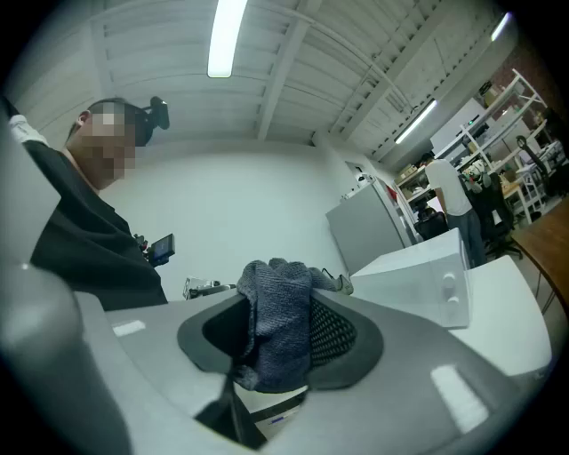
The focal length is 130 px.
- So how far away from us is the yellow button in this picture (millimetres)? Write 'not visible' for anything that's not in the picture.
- not visible
